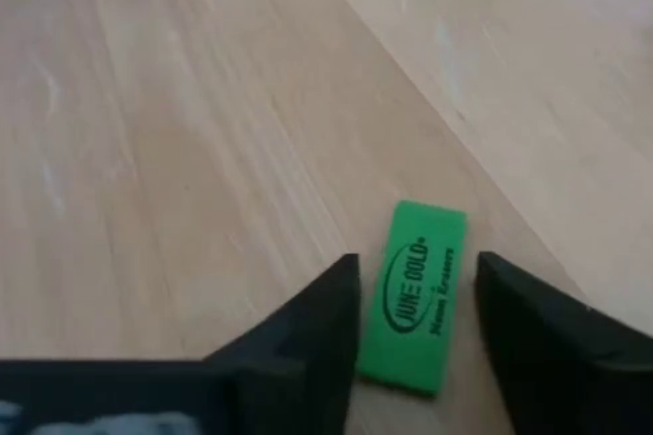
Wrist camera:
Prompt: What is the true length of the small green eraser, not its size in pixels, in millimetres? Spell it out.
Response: forty-two millimetres

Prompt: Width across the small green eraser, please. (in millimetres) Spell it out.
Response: eighteen millimetres

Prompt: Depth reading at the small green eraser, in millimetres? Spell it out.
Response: ninety-seven millimetres

